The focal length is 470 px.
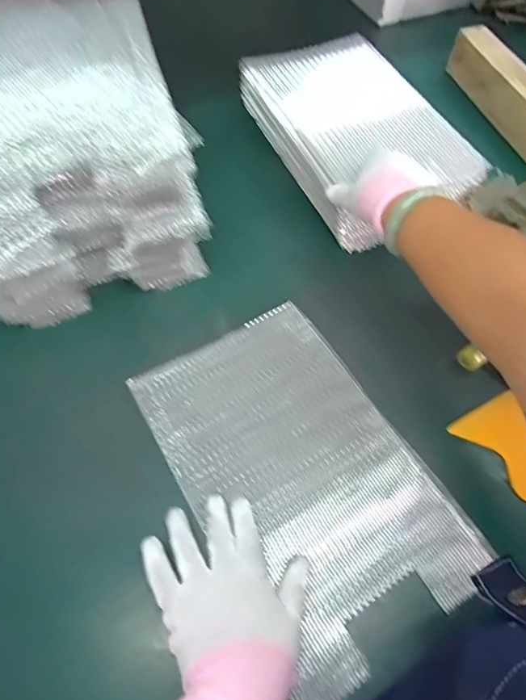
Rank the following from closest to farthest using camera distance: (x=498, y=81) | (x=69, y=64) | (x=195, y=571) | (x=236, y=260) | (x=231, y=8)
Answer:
(x=195, y=571) → (x=69, y=64) → (x=236, y=260) → (x=498, y=81) → (x=231, y=8)

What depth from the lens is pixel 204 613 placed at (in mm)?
361

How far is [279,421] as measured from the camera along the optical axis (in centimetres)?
47.1

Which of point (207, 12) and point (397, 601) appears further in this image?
point (207, 12)

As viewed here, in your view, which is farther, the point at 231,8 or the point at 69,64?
the point at 231,8

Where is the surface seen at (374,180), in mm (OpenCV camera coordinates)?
(118, -178, 494)

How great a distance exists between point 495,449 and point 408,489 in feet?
0.322

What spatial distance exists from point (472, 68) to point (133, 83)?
1.829ft

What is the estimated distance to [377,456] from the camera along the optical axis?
445 mm

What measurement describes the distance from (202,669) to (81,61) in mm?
494

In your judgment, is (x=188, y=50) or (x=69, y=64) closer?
(x=69, y=64)

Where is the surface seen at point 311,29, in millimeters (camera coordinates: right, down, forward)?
(93, -603, 893)

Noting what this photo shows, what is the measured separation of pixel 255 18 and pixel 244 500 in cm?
91.3

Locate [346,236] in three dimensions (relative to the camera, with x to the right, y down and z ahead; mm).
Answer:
(103, -139, 578)

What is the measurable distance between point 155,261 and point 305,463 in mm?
265

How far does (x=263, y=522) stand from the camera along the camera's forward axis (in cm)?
42.0

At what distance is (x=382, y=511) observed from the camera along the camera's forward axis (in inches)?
16.65

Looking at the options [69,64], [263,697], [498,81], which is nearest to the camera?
[263,697]

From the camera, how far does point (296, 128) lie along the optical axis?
623 millimetres

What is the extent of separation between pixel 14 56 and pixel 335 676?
1.905 feet

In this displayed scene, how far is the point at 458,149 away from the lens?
589mm

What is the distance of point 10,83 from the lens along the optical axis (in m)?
0.417

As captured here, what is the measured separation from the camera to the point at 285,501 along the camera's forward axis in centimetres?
43.1
